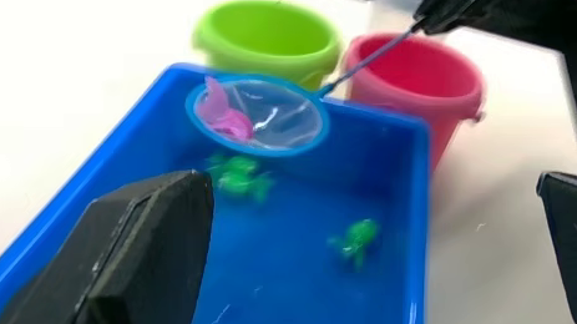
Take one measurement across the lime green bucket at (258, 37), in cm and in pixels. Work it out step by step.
Actual span ~ 10.7 cm
Edge pixels: (198, 23), (338, 56)
Span in the image = sqrt((338 - 198)**2 + (56 - 23)**2) = 144 px
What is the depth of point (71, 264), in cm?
6.0
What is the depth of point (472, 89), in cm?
36.3
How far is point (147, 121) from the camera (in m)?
0.300
